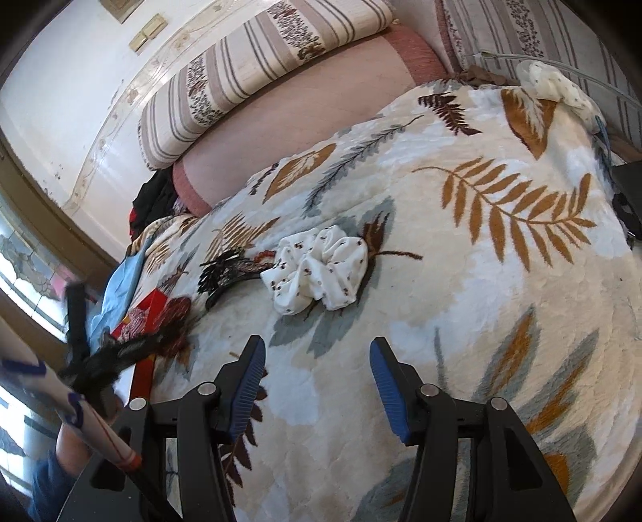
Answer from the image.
How broad is the white scrunchie at (317, 265)?
A) 168 millimeters
B) 310 millimeters
C) 90 millimeters

C

If you stretched a string from the white scrunchie at (317, 265) straight to the blanket at (502, 276), how long would it be?
A) 31 millimeters
B) 81 millimeters
C) 132 millimeters
D) 50 millimeters

C

Along the viewing direction, how far away is the blanket at (502, 276)?
A) 262 millimeters
B) 125 millimeters

B

